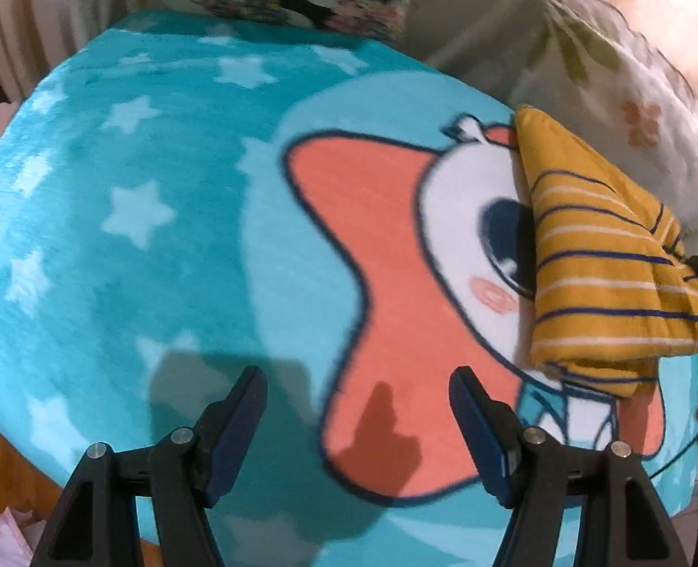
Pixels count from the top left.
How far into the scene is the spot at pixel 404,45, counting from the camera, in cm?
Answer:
33.5 centimeters
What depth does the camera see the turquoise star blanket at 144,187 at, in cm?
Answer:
18.9 centimeters
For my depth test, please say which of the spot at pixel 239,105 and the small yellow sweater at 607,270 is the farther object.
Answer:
The spot at pixel 239,105
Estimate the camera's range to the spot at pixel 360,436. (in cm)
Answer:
16.8 centimeters
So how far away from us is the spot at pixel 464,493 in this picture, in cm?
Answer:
16.6 centimeters
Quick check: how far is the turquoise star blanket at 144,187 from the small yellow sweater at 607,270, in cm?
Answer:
34.5 centimeters
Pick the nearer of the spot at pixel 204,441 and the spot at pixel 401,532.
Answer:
The spot at pixel 204,441
